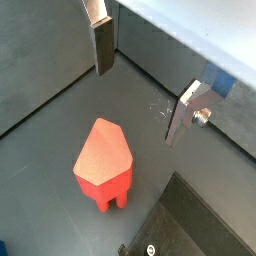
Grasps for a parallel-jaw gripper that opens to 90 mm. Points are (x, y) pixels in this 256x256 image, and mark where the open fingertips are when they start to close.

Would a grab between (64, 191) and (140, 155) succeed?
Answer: Yes

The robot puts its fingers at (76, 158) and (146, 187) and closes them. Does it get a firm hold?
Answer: Yes

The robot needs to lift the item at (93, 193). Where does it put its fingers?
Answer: [[69, 182], [138, 162]]

